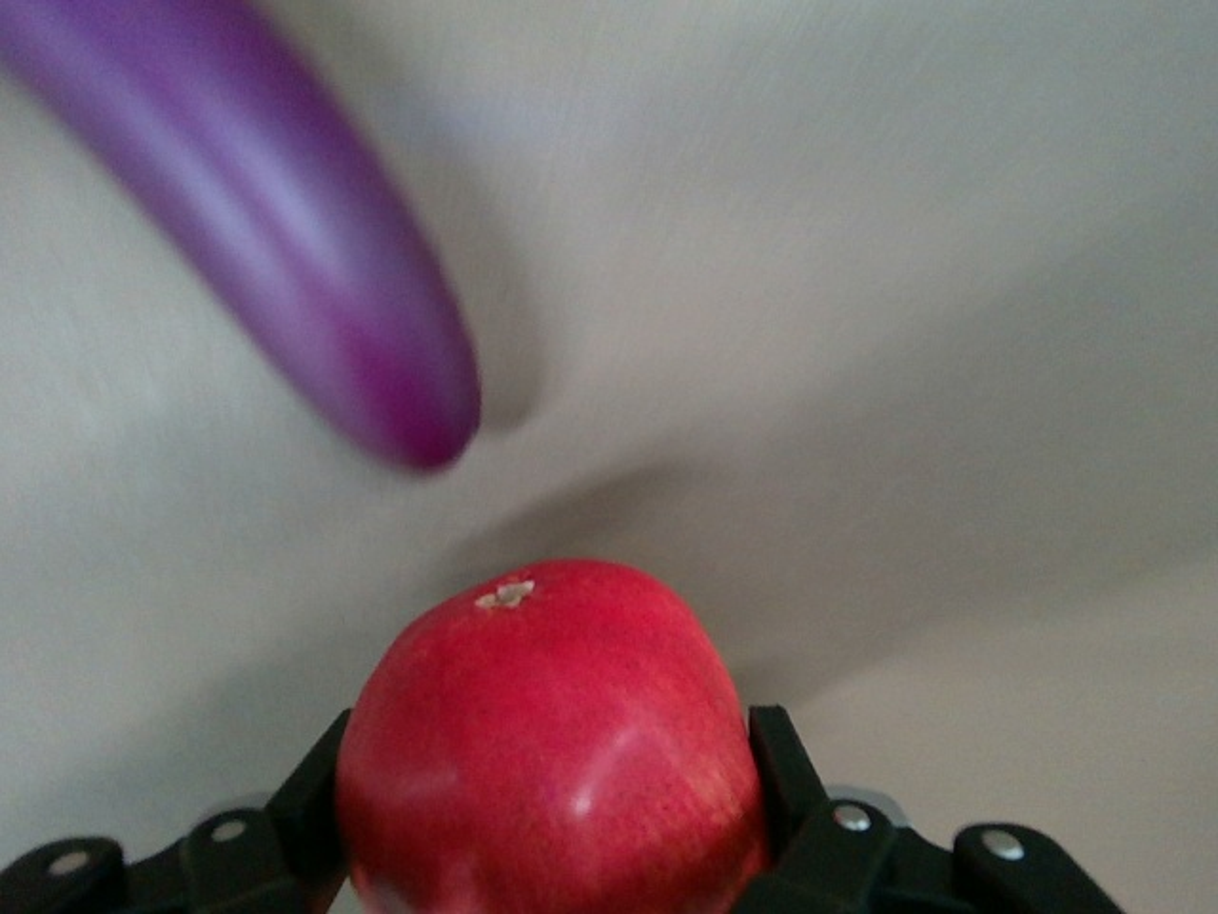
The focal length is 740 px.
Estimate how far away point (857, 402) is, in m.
0.171
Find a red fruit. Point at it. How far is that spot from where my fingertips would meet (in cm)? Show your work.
Where the fingertips would meet: pixel (565, 728), depth ≈ 16.4 cm
Red fruit: pixel (547, 760), depth ≈ 10.2 cm
Forward = object depth - fingertip depth = 10.2 - 16.4 = -6.2 cm
Right of the fingertips ≈ 0.2 cm
Down from the fingertips ≈ -1.8 cm
Straight-line distance = √(forward² + right² + down²) = √((-6.2)² + 0.2² + (-1.8)²) = 6.5 cm
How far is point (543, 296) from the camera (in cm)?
16.2
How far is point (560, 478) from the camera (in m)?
0.175
